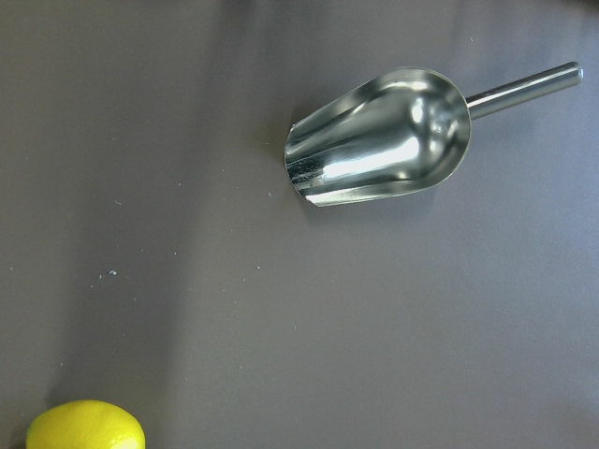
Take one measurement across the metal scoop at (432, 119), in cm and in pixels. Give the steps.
Physical size ≈ 8.7 cm
Edges: (407, 68), (457, 167)
Size in the image = √((457 − 407)² + (167 − 68)²) = 111 px
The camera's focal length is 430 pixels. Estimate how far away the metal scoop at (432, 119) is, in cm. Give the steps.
Depth = focal length × physical size ÷ size in the image = 430 × 8.7 ÷ 111 = 33.7 cm
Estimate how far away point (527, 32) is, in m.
0.387
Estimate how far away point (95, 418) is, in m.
0.319
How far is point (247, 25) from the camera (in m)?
0.361
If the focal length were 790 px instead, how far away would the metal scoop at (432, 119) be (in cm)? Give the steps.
Depth = focal length × physical size ÷ size in the image = 790 × 8.7 ÷ 111 = 61.9 cm
